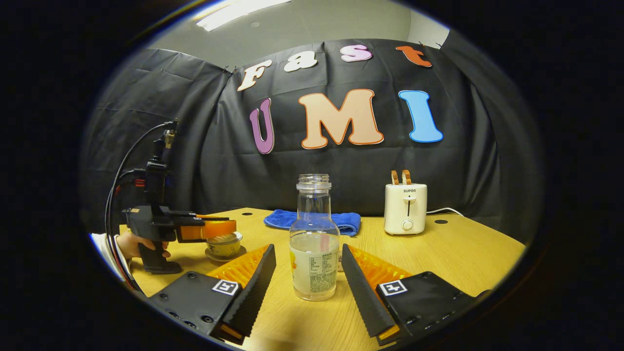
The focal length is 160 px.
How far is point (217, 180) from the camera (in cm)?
94.0
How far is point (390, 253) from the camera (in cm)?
26.9
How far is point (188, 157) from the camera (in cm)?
80.0
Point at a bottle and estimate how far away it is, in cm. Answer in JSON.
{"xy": [314, 244], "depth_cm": 14.2}
